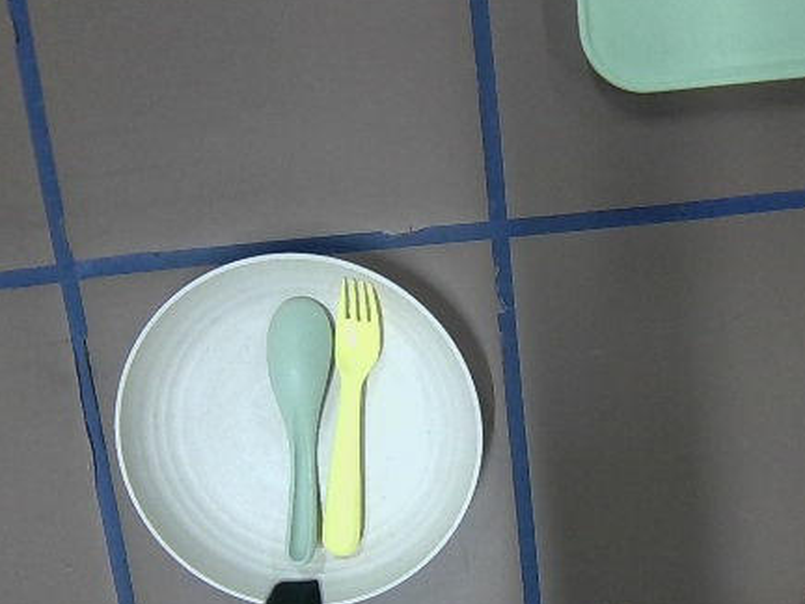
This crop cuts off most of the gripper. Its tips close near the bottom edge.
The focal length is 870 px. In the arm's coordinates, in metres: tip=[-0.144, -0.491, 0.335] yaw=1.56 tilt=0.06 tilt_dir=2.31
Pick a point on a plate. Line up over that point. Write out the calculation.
Plate: pixel (200, 433)
Going straight down, the gripper lands at: (528, 356)
Offset right in the picture ≈ -0.191 m
Offset up in the picture ≈ -0.041 m
Picture right, in the arm's axes = (cos(yaw), sin(yaw)) = (cos(1.56), sin(1.56)) = (0.011, 1.000)
Picture up, in the arm's axes = (-sin(yaw), cos(yaw)) = (-1.000, 0.011)
Move = offset right · picture right + offset up · picture up = -0.191 · (0.011, 1.000) + (-0.041) · (-1.000, 0.011) = (0.039, -0.191) m
Target = tip + move = (-0.144, -0.491) + (0.039, -0.191) = (-0.105, -0.682) m
Length of the move = √(0.039² + (-0.191)²) = 0.195 m
Lined up before moving (within 0.02 m)? 0.195 ≥ 0.02, so no
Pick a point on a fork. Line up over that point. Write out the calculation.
Fork: pixel (358, 321)
Going straight down, the gripper lands at: (528, 356)
Offset right in the picture ≈ -0.094 m
Offset up in the picture ≈ 0.023 m
Picture right, in the arm's axes = (cos(yaw), sin(yaw)) = (cos(1.56), sin(1.56)) = (0.011, 1.000)
Picture up, in the arm's axes = (-sin(yaw), cos(yaw)) = (-1.000, 0.011)
Move = offset right · picture right + offset up · picture up = -0.094 · (0.011, 1.000) + 0.023 · (-1.000, 0.011) = (-0.024, -0.094) m
Target = tip + move = (-0.144, -0.491) + (-0.024, -0.094) = (-0.168, -0.585) m
Length of the move = √((-0.024)² + (-0.094)²) = 0.097 m
Lined up before moving (within 0.02 m)? 0.097 ≥ 0.02, so no
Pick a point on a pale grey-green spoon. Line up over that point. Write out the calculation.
Pale grey-green spoon: pixel (300, 343)
Going straight down, the gripper lands at: (528, 356)
Offset right in the picture ≈ -0.127 m
Offset up in the picture ≈ 0.012 m
Picture right, in the arm's axes = (cos(yaw), sin(yaw)) = (cos(1.56), sin(1.56)) = (0.011, 1.000)
Picture up, in the arm's axes = (-sin(yaw), cos(yaw)) = (-1.000, 0.011)
Move = offset right · picture right + offset up · picture up = -0.127 · (0.011, 1.000) + 0.012 · (-1.000, 0.011) = (-0.013, -0.127) m
Target = tip + move = (-0.144, -0.491) + (-0.013, -0.127) = (-0.157, -0.618) m
Length of the move = √((-0.013)² + (-0.127)²) = 0.128 m
Lined up before moving (within 0.02 m)? 0.128 ≥ 0.02, so no
